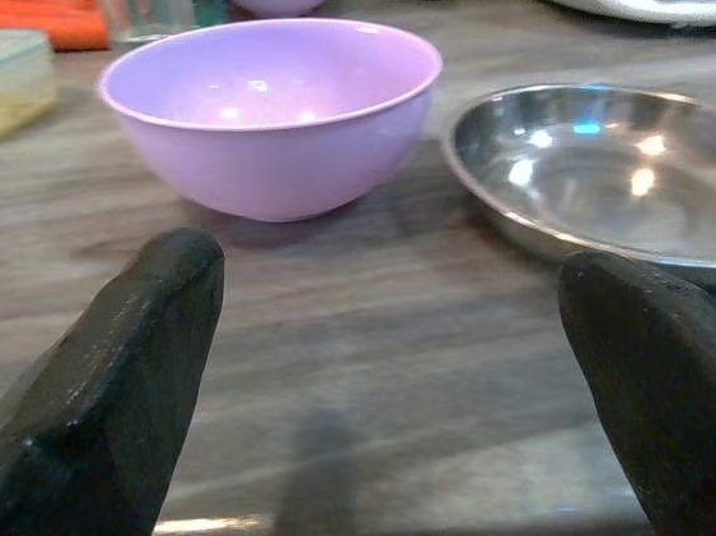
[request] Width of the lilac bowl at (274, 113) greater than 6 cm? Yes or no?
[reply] yes
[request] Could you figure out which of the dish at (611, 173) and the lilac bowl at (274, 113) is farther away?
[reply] the lilac bowl
